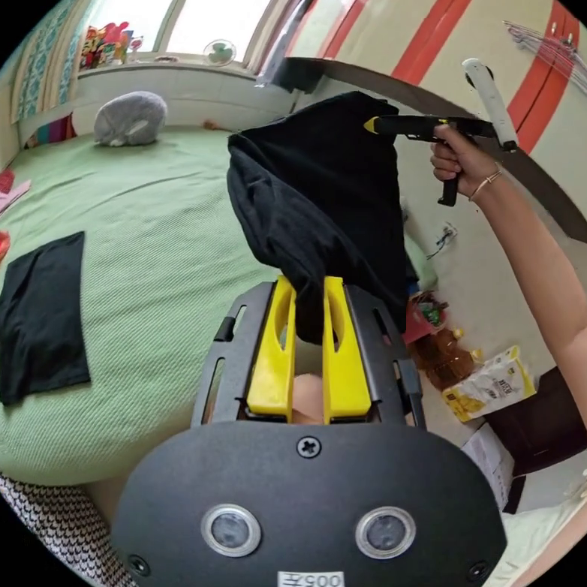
Query: In this image, is the point at column 182, row 288 over 80 cm away from the camera? True or false?
Result: False.
Query: Is the gap between the camera and the point at column 449, row 334 smaller than 71 cm? True or false?
Result: False.
Query: What is the depth value of the point at column 436, row 416 in centimeters?
Result: 104.1
Query: Which is closer to the camera if you compare the point at column 278, row 432 and the point at column 250, row 113?
Result: point at column 278, row 432
Query: How far is the point at column 449, row 263 from me, looking through this camera in centimeters?
Result: 104.8
Query: Need depth of the point at column 174, row 392 from the camera. Give it in centimeters.
Result: 33.6
